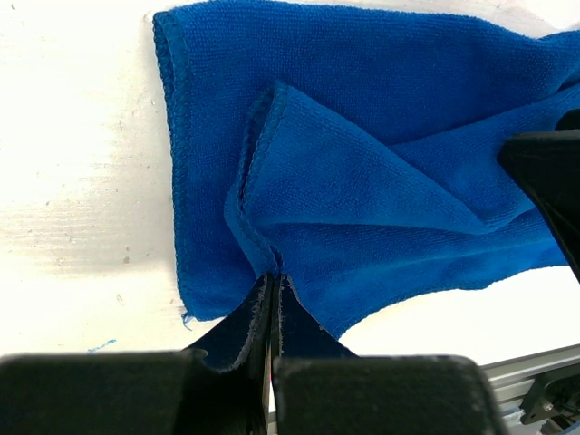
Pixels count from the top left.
Input: Find the depth of point [100, 397].
Output: 3.1 cm
Input: Find the depth of the towel seen at [381, 172].
Output: 14.2 cm
Input: Find the depth of point [136, 400].
Output: 3.1 cm
